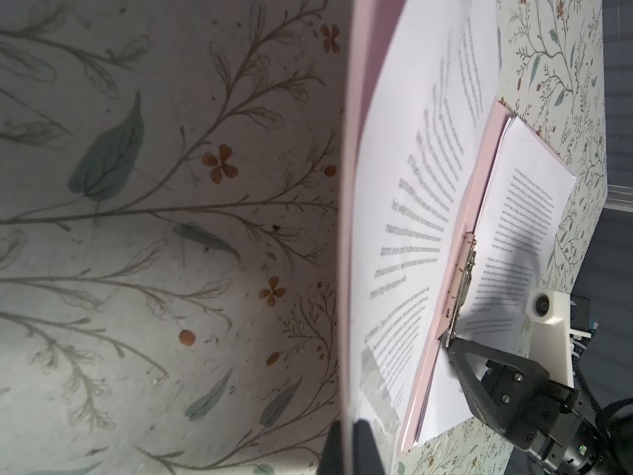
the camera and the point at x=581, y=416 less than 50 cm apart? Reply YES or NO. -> YES
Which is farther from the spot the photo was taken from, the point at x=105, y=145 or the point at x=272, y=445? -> The point at x=272, y=445 is farther.
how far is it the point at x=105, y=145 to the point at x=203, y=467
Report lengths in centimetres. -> Close to 14.2 cm.
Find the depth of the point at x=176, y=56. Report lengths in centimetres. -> Looks like 12.0 cm.
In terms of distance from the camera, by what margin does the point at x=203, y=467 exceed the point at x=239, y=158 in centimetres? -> Around 2.2 cm, I think.
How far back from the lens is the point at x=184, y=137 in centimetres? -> 12.7 cm, roughly.
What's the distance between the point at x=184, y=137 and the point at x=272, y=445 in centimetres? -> Roughly 16.1 cm in a straight line.
